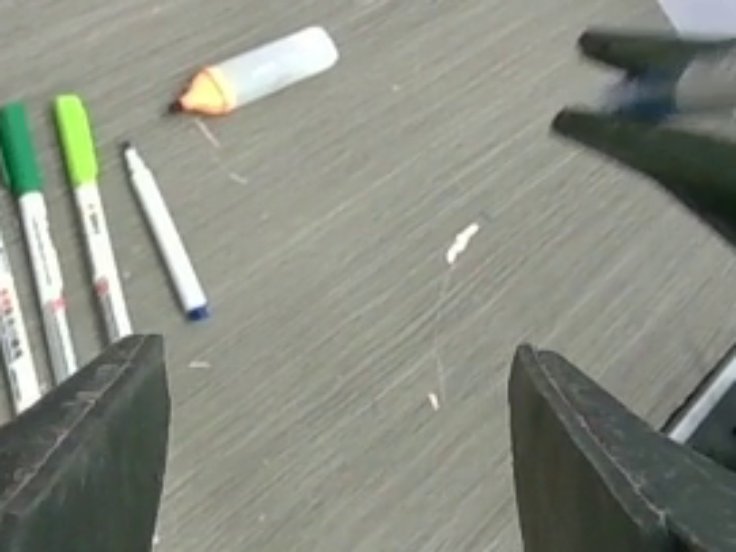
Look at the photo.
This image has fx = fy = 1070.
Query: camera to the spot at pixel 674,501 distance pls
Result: Depth: 8.9 cm.
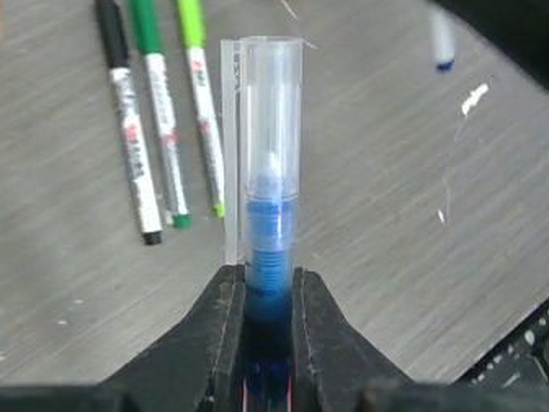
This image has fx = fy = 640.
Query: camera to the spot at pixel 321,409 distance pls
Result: Depth: 6.9 cm.
